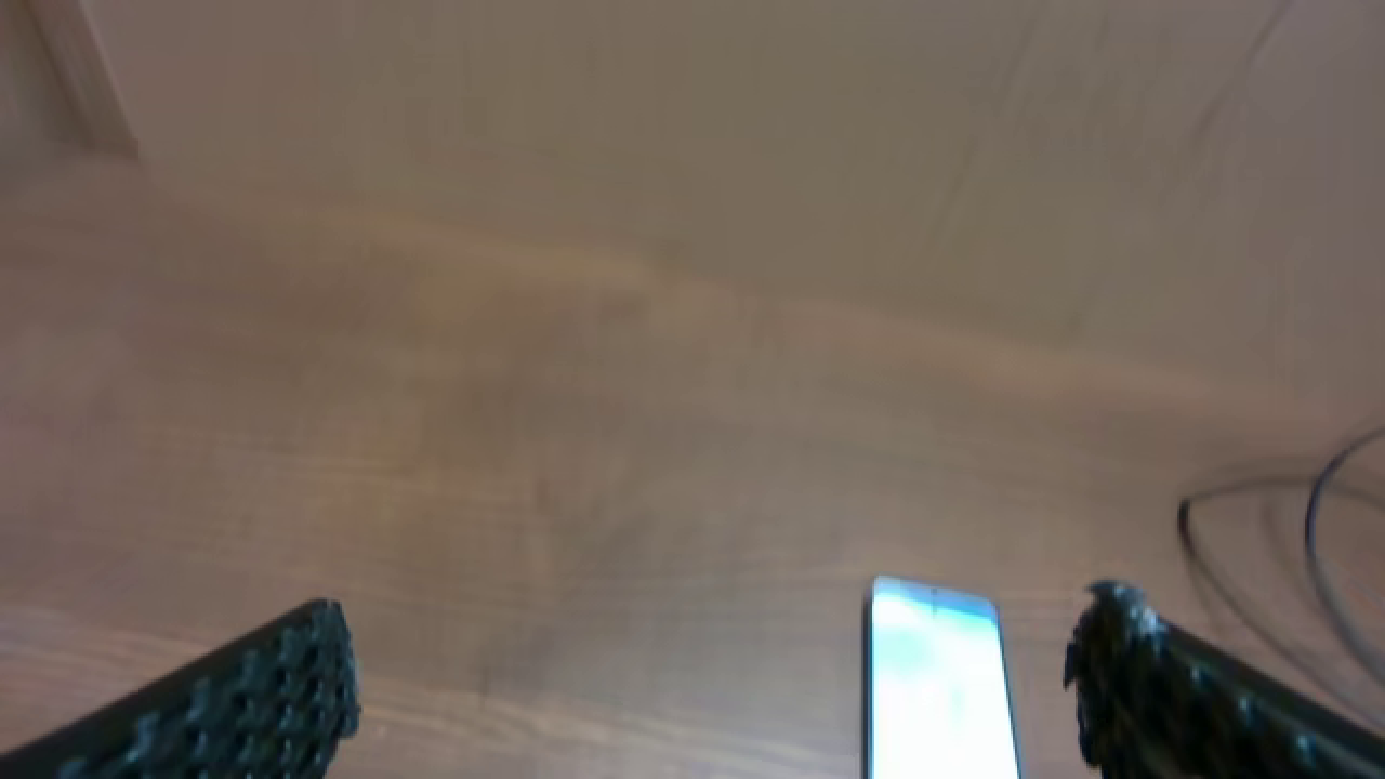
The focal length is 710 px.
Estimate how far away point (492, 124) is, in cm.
54.1
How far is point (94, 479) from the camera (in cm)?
38.4
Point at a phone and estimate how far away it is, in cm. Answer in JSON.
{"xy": [940, 725], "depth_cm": 34.7}
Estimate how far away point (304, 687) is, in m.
0.088
